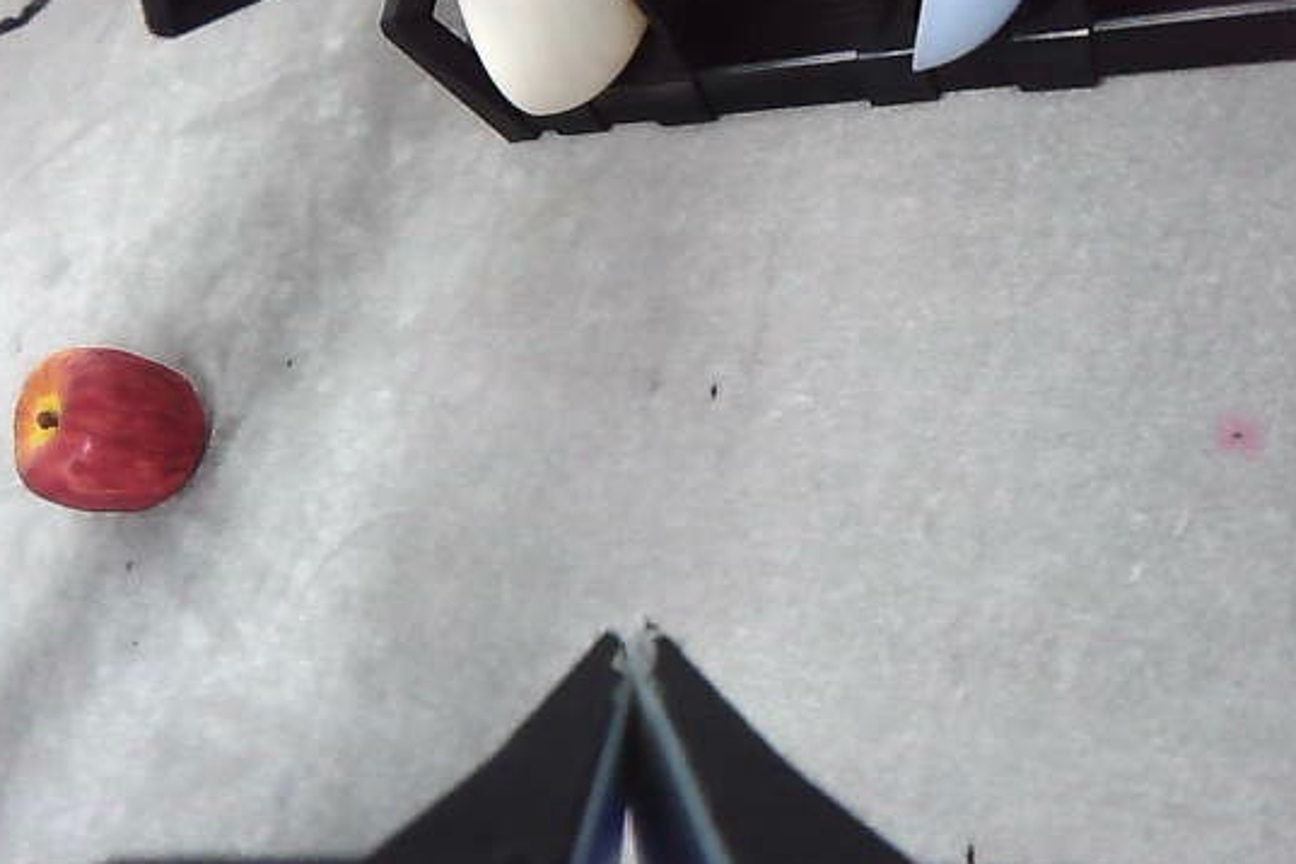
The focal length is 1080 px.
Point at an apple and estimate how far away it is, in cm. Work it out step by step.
Location: (109, 423)
Edge pixels: (111, 348), (111, 510)
Size in pixels = 510 − 348 = 162 px
Actual size ≈ 6.9 cm
Depth = focal length × actual size / size in pixels = 1080 × 6.9 / 162 = 46.0 cm
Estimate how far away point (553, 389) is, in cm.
41.1
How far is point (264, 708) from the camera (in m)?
0.437
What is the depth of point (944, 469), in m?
0.330
